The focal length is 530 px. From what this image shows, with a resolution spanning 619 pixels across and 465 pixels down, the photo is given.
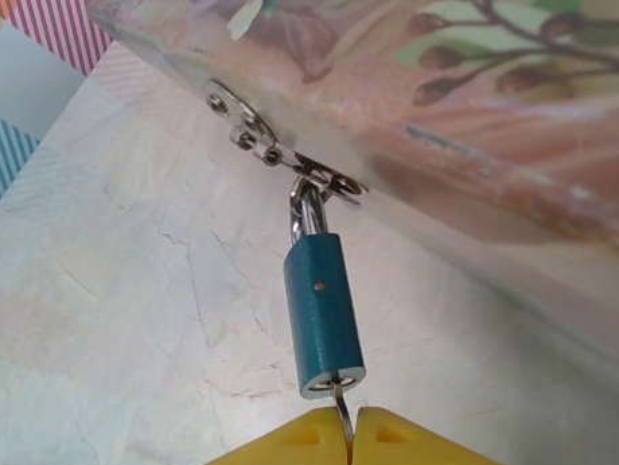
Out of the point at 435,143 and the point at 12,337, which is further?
the point at 12,337

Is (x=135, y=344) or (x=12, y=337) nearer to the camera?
(x=135, y=344)

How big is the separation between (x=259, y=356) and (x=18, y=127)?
0.52 meters

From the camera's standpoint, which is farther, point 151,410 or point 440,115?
point 151,410

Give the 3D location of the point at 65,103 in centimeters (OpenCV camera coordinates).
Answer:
(-26.4, -14.0, 59.0)

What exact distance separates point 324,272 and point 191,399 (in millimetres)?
122

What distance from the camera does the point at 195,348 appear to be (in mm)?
201

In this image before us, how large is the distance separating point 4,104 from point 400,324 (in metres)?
0.56

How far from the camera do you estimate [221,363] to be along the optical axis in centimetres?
18.7

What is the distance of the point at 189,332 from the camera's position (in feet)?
0.68

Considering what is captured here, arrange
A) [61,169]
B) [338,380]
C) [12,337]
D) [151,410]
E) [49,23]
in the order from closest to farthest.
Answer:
[338,380] < [151,410] < [12,337] < [61,169] < [49,23]

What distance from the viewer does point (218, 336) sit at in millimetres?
195

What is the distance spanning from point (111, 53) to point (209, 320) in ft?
1.30

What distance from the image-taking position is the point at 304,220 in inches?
3.72

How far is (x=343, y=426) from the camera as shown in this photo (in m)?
0.08

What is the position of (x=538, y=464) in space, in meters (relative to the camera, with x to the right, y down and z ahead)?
(0.046, 0.047, 0.103)

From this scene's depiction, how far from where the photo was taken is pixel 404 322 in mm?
141

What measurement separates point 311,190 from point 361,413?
0.04 m

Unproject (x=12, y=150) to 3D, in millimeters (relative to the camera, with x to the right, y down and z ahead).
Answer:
(-317, -88, 583)

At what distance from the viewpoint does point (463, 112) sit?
59mm

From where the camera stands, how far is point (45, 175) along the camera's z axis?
46.2cm

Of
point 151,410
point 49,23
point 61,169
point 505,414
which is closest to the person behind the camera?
point 505,414
